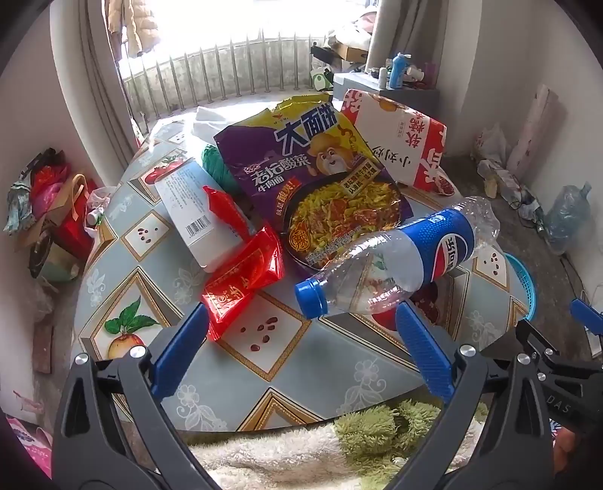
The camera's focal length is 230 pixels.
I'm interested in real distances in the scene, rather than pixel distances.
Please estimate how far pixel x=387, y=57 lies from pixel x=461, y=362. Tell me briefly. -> Approximately 164.0 centimeters.
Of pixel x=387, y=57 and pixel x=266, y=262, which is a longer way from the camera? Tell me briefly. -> pixel x=387, y=57
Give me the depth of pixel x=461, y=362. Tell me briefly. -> Close to 6.1 centimeters.
